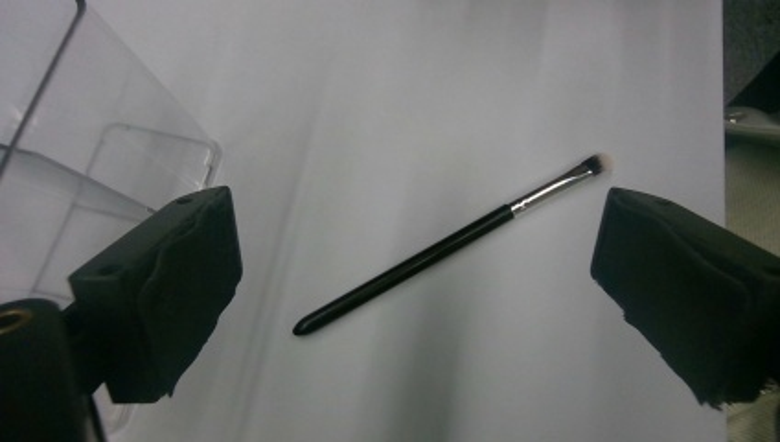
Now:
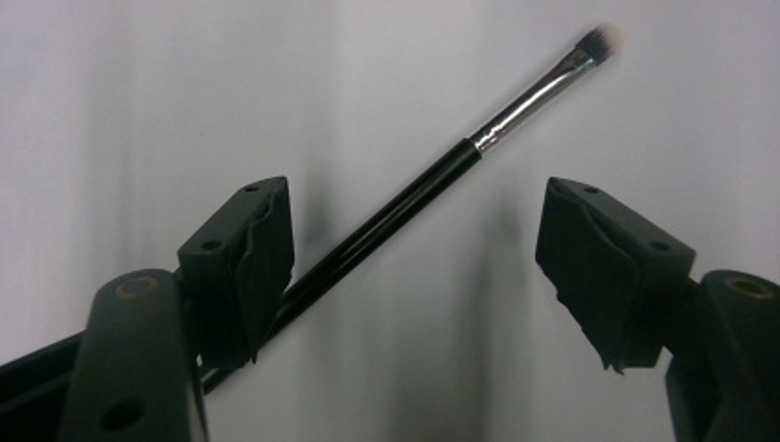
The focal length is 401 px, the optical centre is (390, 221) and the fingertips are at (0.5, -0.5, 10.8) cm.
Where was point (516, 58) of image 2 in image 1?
[542, 162]
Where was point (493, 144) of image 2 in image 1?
[523, 210]
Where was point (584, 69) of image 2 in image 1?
[585, 176]
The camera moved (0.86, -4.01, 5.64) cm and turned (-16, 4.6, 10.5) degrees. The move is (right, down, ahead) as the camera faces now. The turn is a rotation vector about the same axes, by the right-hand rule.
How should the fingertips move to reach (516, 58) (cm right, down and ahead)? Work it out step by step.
In image 1: (542, 162)
Lens distortion: small
With the camera's turn undone = (542, 162) rotated by (16, -4.6, -10.5) degrees = (494, 17)
Shift in y = 17 - 58 = -41 px
Pixels from centre = 17 - 221 = -204 px
Depth = (focal length * move down - pixels from centre * move ahead) / shift = (401 * (-4.01) - (-204) * 5.64) / (-41) = (-1608.01 - (-1150.56)) / (-41) = -457.45 / (-41) = 11.2 cm
Right of the camera = (x - centre x) * depth / focal length = (516 - 390) * 11.2 / 401 = 3.5 cm
Down from the camera = (y - centre y) * depth / focal length = (58 - 221) * 11.2 / 401 = -4.6 cm
From the fingertips = (right, down, depth) - fingertips = (3.5, -4.6, 11.2) - (0.5, -0.5, 10.8) = (3.0, -4.1, 0.4) cm
Would closing now pinch that exact spot? no
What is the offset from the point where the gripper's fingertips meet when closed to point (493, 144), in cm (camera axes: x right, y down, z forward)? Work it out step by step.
In image 1: (523, 210)
Lens distortion: small
With the camera's turn undone = (523, 210) rotated by (16, -4.6, -10.5) degrees = (480, 74)
Shift in y = 74 - 144 = -70 px
Pixels from centre = 74 - 221 = -147 px
Depth = (focal length * move down - pixels from centre * move ahead) / shift = (401 * (-4.01) - (-147) * 5.64) / (-70) = (-1608.01 - (-829.08)) / (-70) = -778.93 / (-70) = 11.1 cm
Right of the camera = (x - centre x) * depth / focal length = (493 - 390) * 11.1 / 401 = 2.9 cm
Down from the camera = (y - centre y) * depth / focal length = (144 - 221) * 11.1 / 401 = -2.1 cm
From the fingertips = (right, down, depth) - fingertips = (2.9, -2.1, 11.1) - (0.5, -0.5, 10.8) = (2.4, -1.6, 0.3) cm
Would closing now pinch that exact spot? maybe
